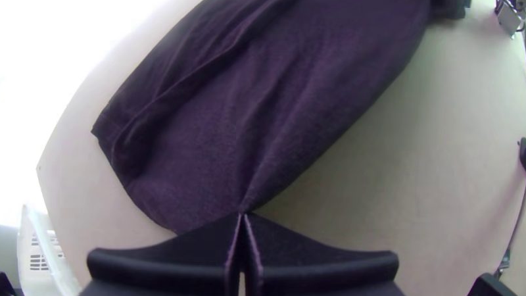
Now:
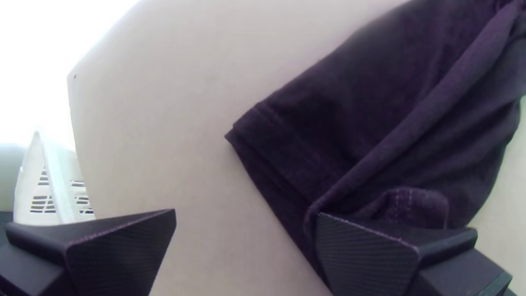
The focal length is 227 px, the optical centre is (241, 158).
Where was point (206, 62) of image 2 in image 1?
[89, 145]
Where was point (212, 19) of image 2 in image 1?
[91, 118]
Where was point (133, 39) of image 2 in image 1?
[63, 138]
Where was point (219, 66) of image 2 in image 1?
[94, 145]
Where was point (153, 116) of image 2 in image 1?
[74, 179]
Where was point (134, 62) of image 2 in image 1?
[64, 152]
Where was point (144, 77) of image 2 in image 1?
[69, 159]
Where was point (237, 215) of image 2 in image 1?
[106, 217]
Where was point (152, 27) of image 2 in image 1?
[69, 129]
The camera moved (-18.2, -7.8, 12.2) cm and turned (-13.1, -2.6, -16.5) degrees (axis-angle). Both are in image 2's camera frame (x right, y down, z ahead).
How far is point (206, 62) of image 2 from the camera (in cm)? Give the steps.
Same point in image 1: (89, 145)
Lens distortion: too large to triangulate
Depth ≈ 18.9 cm
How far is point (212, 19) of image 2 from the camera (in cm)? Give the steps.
Same point in image 1: (91, 118)
Lens distortion: too large to triangulate
Depth ≈ 19.4 cm
